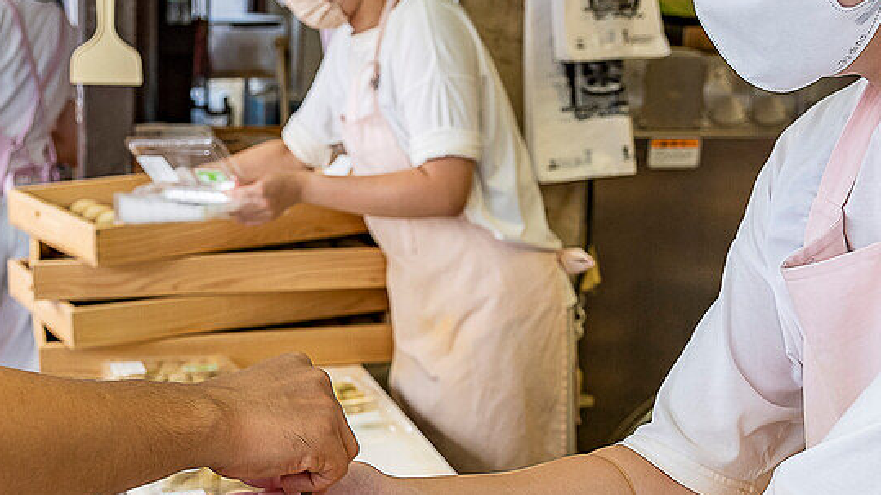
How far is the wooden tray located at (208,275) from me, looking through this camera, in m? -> 2.32
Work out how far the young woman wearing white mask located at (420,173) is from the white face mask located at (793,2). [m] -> 0.97
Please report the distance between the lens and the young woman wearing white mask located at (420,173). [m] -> 2.15
